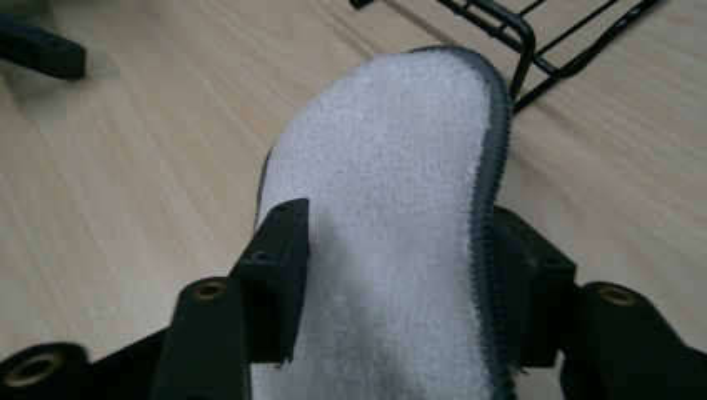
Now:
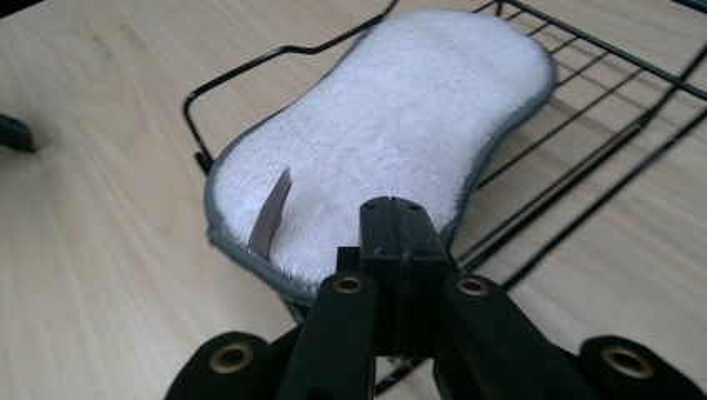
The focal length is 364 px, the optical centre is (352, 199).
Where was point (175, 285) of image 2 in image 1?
[311, 76]
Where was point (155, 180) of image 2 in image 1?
[264, 0]
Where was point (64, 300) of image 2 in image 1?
[199, 97]
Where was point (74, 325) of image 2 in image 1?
[216, 114]
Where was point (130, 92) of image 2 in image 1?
out of view
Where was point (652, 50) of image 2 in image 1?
out of view
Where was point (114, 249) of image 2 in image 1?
[237, 55]
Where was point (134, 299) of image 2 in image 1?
[271, 89]
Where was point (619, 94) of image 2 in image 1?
out of view
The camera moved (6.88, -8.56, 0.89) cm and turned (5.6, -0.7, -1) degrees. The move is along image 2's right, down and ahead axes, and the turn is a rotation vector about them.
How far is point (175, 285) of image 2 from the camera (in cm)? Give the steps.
Match in image 1: (311, 76)
Lens distortion: small
Corrected for the turn = (311, 76) rotated by (-5.6, 0.7, 1) degrees = (318, 114)
Parallax in y = 114 - 285 = -171 px
Pixels from centre = 114 - 199 = -85 px
Depth = (focal length * move down - pixels from centre * move ahead) / parallax = (364 * (-8.56) - (-85) * 0.89) / (-171) = (-3115.84 - (-75.65)) / (-171) = -3040.19 / (-171) = 17.8 cm
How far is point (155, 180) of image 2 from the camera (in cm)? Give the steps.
Match in image 1: (264, 0)
Lens distortion: small
Corrected for the turn = (264, 0) rotated by (-5.6, 0.7, 1) degrees = (276, 43)
Parallax in y = 43 - 180 = -137 px
Pixels from centre = 43 - 199 = -156 px
Depth = (focal length * move down - pixels from centre * move ahead) / parallax = (364 * (-8.56) - (-156) * 0.89) / (-137) = (-3115.84 - (-138.84)) / (-137) = -2977 / (-137) = 21.7 cm
